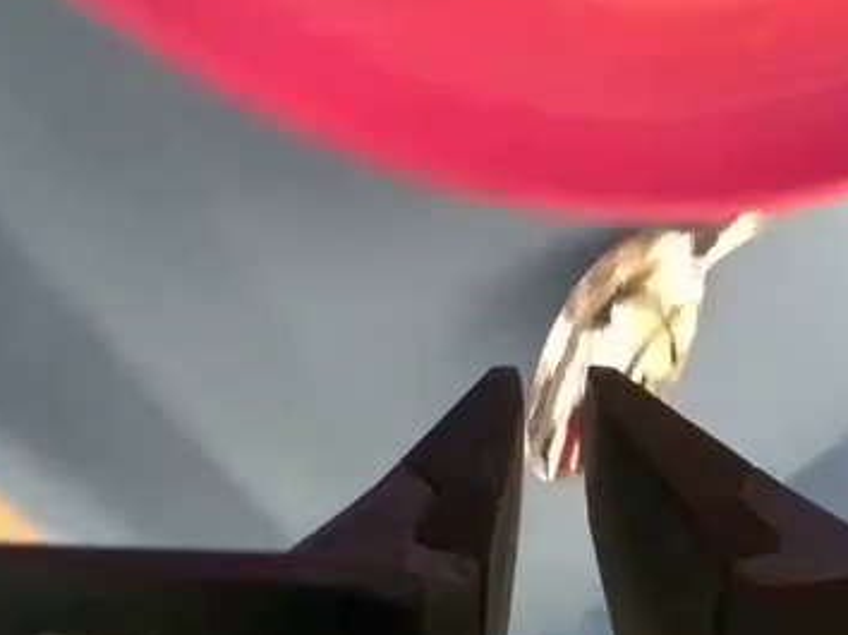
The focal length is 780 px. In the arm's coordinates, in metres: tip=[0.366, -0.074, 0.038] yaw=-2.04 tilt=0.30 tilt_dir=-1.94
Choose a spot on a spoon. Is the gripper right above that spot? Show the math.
Spoon: pixel (626, 312)
Spot straight below the gripper: (465, 299)
Error right in the image ≈ 0.028 m
Error up in the image ≈ -0.003 m
Image right, in the arm's axes = (cos(yaw), sin(yaw)) = (cos(-2.04), sin(-2.04)) = (-0.452, -0.892)
Image up, in the arm's axes = (-sin(yaw), cos(yaw)) = (0.892, -0.452)
Move = error right × image right + error up × image up = 0.028 × (-0.452, -0.892) + (-0.003) × (0.892, -0.452) = (-0.015, -0.024) m
Target = tip + move = (0.366, -0.074) + (-0.015, -0.024) = (0.351, -0.098) m
Length of the move = √((-0.015)² + (-0.024)²) = 0.028 m
Lined up (within 0.02 m)? 0.028 ≥ 0.02, so no
